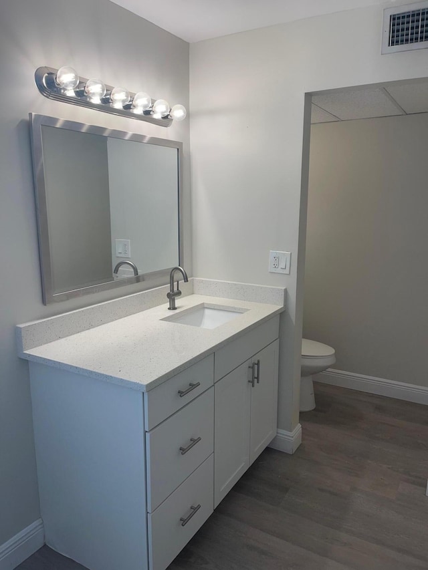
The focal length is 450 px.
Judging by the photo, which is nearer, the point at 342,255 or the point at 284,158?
the point at 284,158

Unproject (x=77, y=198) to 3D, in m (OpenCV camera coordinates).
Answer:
(-0.57, -0.36, 1.88)

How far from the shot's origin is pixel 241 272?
2557mm

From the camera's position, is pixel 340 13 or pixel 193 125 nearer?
pixel 340 13

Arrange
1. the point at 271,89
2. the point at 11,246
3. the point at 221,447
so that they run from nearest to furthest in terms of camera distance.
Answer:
the point at 11,246 → the point at 221,447 → the point at 271,89

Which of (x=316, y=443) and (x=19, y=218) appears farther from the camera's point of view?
(x=316, y=443)

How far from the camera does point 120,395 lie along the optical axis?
1491 millimetres

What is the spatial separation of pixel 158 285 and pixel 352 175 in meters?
1.72

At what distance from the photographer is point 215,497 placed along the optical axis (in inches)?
76.2

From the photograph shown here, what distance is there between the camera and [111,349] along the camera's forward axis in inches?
68.0

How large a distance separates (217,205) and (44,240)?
1106 millimetres

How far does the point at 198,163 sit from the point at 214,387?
135 cm

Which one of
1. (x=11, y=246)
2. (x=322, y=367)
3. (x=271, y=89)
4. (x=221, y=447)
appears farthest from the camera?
(x=322, y=367)

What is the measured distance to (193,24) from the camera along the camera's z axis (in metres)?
2.22

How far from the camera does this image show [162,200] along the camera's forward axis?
2432 millimetres

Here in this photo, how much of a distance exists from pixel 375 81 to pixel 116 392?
5.75 ft

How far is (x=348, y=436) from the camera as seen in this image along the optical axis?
107 inches

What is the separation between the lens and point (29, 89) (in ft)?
5.37

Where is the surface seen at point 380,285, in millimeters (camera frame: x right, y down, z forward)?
(1210, 0, 3242)

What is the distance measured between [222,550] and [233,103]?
85.0 inches

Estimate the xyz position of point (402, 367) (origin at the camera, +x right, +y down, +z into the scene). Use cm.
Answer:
(137, 60, 324)

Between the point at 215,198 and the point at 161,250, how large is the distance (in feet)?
1.45

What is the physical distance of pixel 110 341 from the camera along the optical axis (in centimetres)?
183
